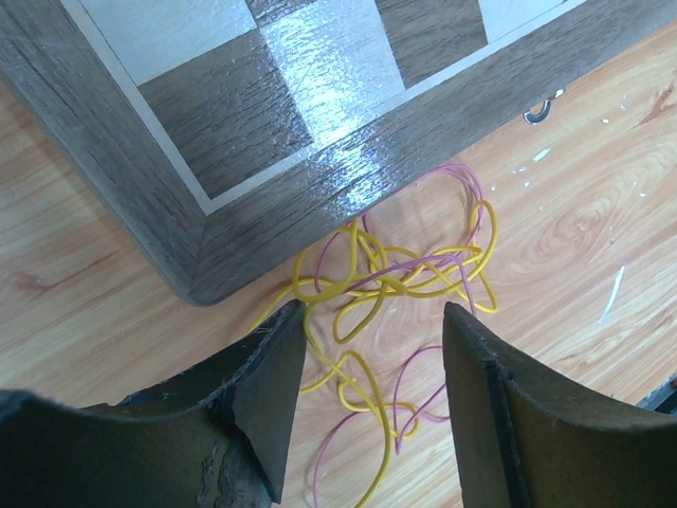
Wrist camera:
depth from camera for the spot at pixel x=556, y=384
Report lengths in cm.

8.2

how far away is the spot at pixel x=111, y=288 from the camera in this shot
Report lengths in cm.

14.3

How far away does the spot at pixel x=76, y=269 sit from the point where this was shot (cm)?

13.8

